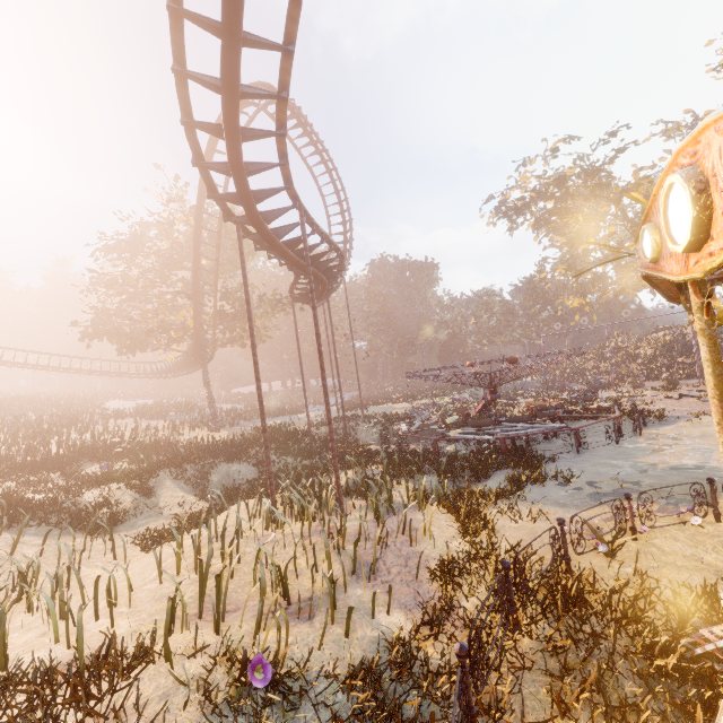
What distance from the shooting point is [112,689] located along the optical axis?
4543 mm

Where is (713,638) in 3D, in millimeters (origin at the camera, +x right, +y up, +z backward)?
(4464, -3518, -4586)

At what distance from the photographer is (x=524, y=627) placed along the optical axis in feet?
19.3

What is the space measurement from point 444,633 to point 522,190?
4431cm

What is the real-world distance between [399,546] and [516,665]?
12.5 feet

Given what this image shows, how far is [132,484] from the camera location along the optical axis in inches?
585

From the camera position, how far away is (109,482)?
15031mm

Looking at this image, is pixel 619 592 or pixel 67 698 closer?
pixel 67 698

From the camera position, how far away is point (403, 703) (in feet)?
15.9

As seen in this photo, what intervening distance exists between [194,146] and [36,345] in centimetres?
9673

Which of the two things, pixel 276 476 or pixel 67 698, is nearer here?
pixel 67 698

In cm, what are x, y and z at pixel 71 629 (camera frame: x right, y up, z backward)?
(-510, -472, -636)

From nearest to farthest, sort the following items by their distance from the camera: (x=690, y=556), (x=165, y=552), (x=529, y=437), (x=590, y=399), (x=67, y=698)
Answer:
(x=67, y=698) → (x=690, y=556) → (x=165, y=552) → (x=590, y=399) → (x=529, y=437)

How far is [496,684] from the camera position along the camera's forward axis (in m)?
5.03

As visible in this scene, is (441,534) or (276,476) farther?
(276,476)

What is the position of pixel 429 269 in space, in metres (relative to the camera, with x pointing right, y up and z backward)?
(14.64, 19.72, -77.44)

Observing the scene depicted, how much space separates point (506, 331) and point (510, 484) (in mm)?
68446

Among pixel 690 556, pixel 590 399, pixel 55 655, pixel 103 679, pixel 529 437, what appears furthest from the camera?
pixel 529 437

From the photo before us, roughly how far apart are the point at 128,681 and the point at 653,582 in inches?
331

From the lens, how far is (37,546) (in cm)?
1085

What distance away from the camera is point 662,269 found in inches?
87.3

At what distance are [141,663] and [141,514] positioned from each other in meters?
10.4

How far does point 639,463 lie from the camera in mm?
12461
